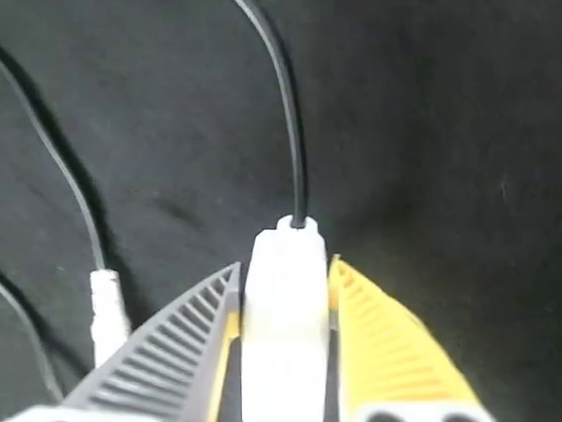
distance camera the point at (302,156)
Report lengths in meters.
About 0.145 m.
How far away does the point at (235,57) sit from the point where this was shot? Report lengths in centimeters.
About 14.6 cm.
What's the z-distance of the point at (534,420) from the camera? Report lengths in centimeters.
About 13.9 cm.
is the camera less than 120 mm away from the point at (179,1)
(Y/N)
N.
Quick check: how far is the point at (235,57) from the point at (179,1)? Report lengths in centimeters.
About 2.7 cm.
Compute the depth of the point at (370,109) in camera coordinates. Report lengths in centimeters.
About 14.0 cm.
